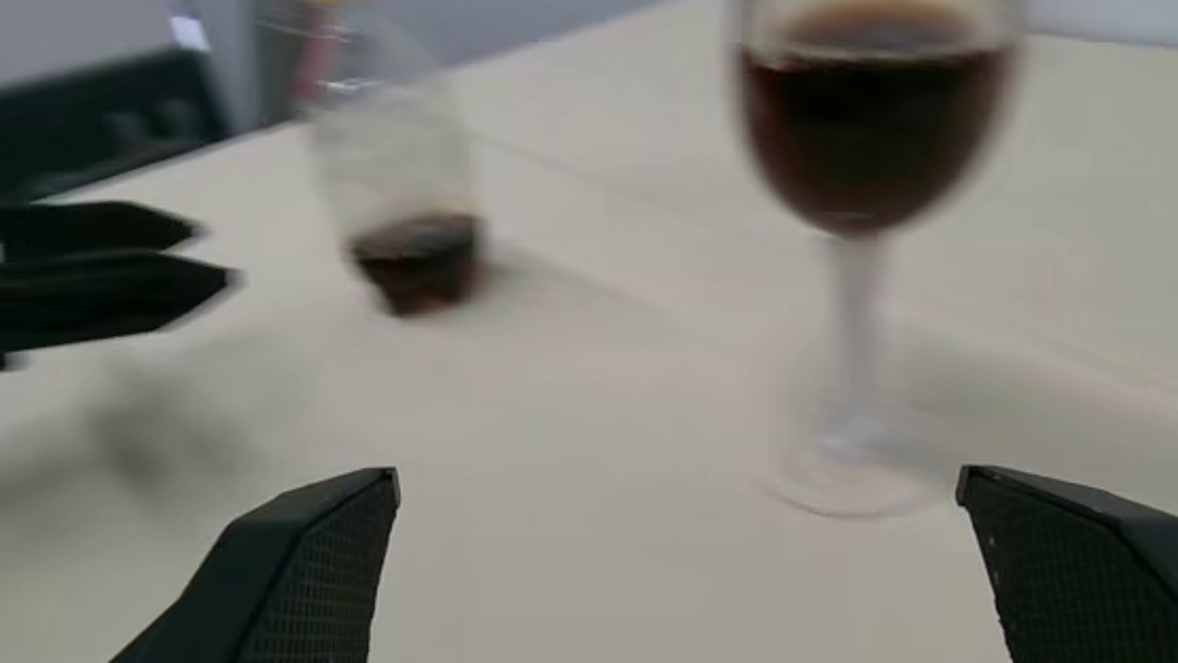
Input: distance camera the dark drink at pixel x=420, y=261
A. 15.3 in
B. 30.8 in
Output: A
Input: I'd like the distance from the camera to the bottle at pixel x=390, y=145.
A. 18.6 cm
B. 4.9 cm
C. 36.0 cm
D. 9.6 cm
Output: C
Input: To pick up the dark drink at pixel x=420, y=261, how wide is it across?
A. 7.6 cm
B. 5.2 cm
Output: B
